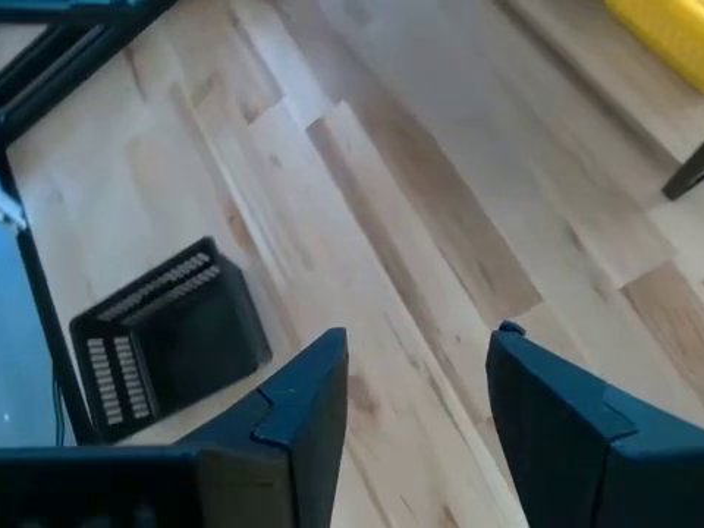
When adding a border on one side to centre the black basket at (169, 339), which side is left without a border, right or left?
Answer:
Right.
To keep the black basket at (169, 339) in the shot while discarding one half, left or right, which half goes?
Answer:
Right.
